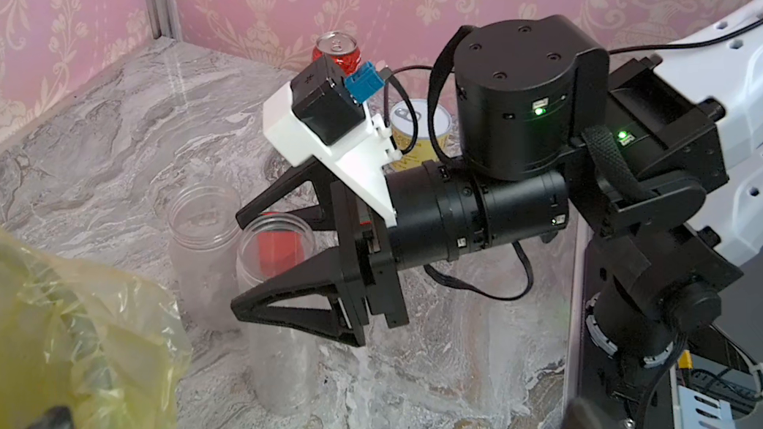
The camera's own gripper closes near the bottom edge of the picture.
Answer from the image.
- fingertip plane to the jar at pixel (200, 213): 0.286 metres
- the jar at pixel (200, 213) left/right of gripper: Left
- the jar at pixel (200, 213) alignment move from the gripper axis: Left: 0.100 metres, down: 0.148 metres
